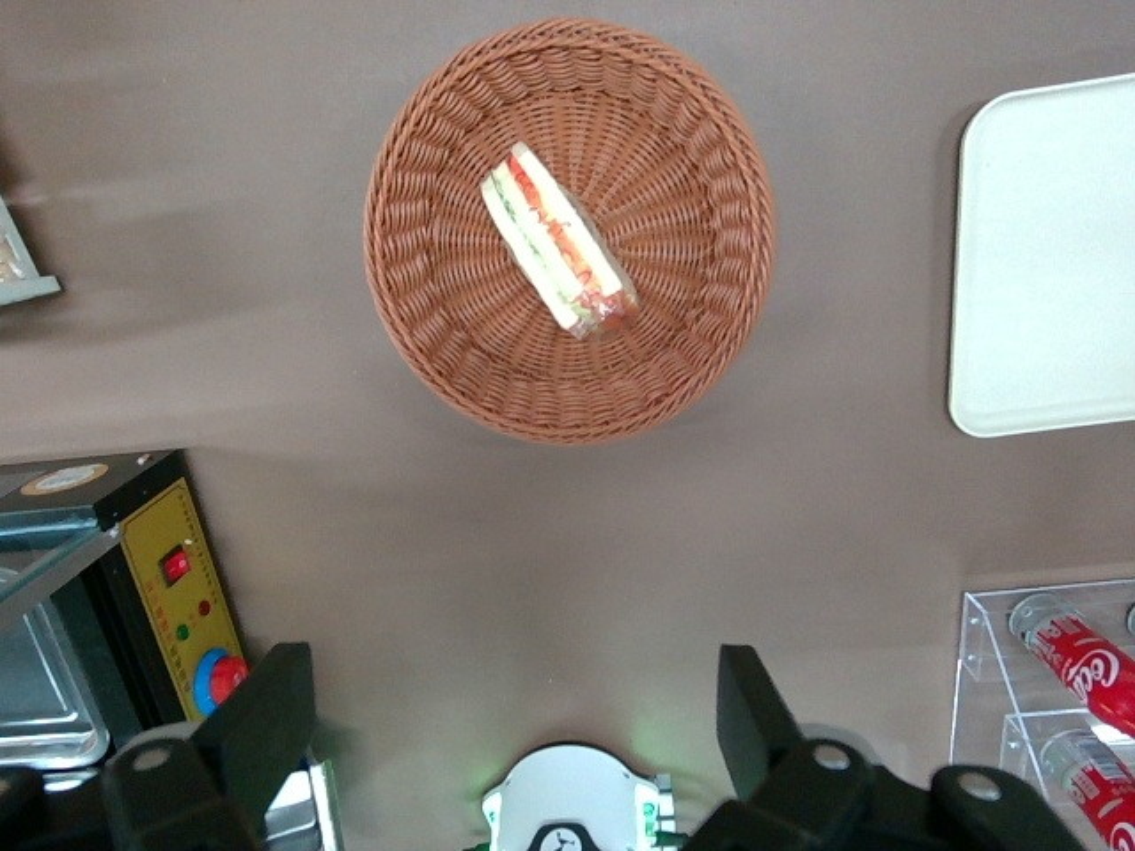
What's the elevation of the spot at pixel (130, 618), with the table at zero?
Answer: It's 123 millimeters up.
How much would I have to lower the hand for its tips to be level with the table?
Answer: The drop is 424 millimeters.
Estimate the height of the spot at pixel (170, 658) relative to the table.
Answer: Its height is 102 millimeters.
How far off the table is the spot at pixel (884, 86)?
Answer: It's 0 millimeters up.
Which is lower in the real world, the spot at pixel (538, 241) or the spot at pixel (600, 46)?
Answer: The spot at pixel (600, 46) is lower.
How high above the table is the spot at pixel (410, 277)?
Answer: It's 34 millimeters up.
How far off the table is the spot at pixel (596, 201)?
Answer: It's 19 millimeters up.
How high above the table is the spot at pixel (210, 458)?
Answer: Its height is 0 millimeters.
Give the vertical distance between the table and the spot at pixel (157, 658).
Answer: It's 114 millimeters up.
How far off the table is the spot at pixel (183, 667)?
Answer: It's 92 millimeters up.
